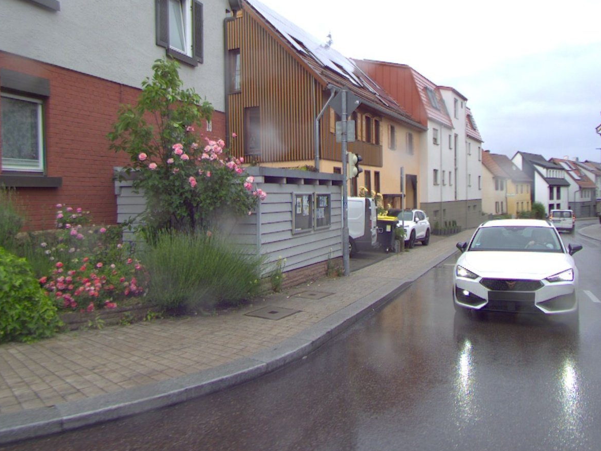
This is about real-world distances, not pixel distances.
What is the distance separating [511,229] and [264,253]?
3.81 m

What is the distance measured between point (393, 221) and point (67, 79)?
13077 mm

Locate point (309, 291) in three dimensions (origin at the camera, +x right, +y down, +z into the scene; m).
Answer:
(0.19, 1.36, 10.99)

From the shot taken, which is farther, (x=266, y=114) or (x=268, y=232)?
(x=266, y=114)

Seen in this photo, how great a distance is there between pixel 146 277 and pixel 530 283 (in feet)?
18.0

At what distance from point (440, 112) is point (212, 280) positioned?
35.8m

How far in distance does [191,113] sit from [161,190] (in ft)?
4.55

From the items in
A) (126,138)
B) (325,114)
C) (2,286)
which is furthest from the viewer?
(325,114)

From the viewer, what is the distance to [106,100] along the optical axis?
9.40 metres

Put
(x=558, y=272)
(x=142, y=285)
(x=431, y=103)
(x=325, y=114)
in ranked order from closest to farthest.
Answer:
1. (x=142, y=285)
2. (x=558, y=272)
3. (x=325, y=114)
4. (x=431, y=103)

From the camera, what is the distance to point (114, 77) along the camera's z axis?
9.63 metres

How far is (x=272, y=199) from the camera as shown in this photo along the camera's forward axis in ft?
30.4

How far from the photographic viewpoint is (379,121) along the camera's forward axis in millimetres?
27487

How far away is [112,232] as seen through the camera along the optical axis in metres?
8.57

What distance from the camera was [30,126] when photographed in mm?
8266

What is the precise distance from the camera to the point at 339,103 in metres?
12.1

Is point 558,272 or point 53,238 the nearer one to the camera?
point 558,272

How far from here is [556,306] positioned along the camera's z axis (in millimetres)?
7467

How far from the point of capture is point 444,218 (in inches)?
1533

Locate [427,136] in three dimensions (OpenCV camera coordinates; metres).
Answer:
(8.88, -6.03, 35.47)

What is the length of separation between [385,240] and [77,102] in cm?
1273

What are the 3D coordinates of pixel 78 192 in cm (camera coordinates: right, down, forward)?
(-397, -57, 885)

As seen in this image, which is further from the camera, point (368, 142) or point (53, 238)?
point (368, 142)
